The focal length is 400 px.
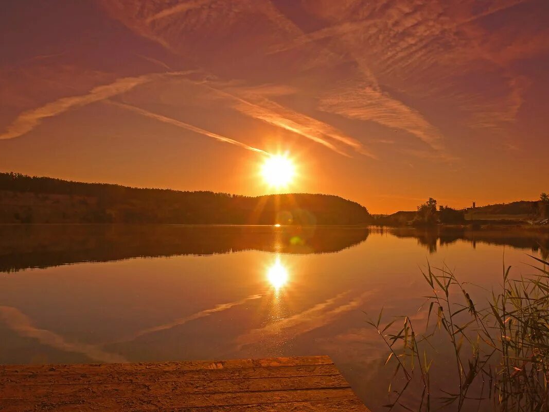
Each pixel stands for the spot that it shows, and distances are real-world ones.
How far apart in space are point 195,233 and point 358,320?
6161 centimetres

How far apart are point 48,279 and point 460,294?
1829 centimetres

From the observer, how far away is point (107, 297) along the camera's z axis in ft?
49.3

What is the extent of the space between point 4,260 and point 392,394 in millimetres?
27422

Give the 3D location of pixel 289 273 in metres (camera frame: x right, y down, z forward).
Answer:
(0.82, 3.66, 21.56)

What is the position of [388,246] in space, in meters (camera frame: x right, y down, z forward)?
(11.82, 4.26, 40.81)

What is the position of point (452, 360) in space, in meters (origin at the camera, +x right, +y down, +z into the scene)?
(3.81, 3.30, 8.42)

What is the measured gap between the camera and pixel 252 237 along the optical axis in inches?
2431

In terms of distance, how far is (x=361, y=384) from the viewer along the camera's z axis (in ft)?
24.0

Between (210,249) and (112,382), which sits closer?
(112,382)

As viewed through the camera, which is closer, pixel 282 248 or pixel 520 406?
pixel 520 406

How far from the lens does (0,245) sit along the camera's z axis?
38.1m

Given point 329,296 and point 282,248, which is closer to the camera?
point 329,296

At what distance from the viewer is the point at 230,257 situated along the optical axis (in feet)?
95.0

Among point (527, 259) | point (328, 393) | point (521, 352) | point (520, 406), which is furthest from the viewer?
point (527, 259)

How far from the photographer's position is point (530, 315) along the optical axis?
7302 mm

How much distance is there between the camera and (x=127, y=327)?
36.1ft

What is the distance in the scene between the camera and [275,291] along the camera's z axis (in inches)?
645

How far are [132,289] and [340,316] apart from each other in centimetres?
911

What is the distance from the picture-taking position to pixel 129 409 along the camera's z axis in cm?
487

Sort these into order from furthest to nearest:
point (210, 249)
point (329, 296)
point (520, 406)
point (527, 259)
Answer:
1. point (210, 249)
2. point (527, 259)
3. point (329, 296)
4. point (520, 406)

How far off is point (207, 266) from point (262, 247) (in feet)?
49.1

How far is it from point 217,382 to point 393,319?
301 inches
